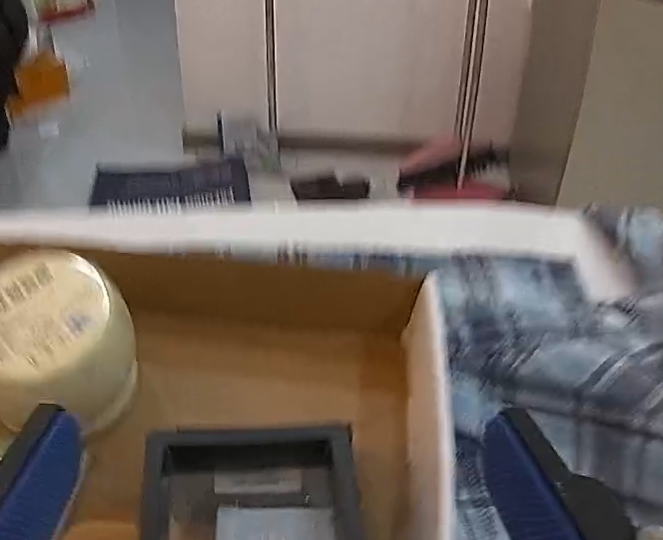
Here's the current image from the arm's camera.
The brown cardboard box at pixel (424, 482) lies at roughly 0.20 m from the camera.
A string stretched from the brown cardboard box at pixel (424, 482) to pixel (117, 128) would measure 1.89 m.
The camera sees pixel (626, 124) at a depth of 1.13 m.
Looking through the camera, pixel (13, 201) is about 1.56 m away.
The camera is separated from pixel (315, 70) by 1.57 m.
The estimated depth of pixel (117, 128) from the camera is 1.87 m.
The direct distance between pixel (426, 36) and pixel (315, 70) works out to 0.31 m.
